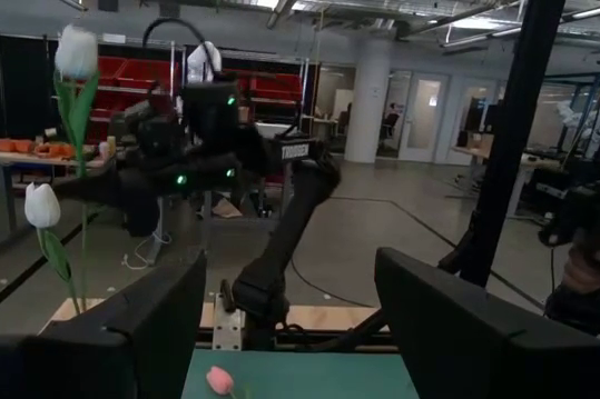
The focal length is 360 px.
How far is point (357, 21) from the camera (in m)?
5.206
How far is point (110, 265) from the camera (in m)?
2.786
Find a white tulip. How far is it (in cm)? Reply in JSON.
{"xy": [41, 207], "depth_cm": 36.3}
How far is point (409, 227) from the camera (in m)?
4.077
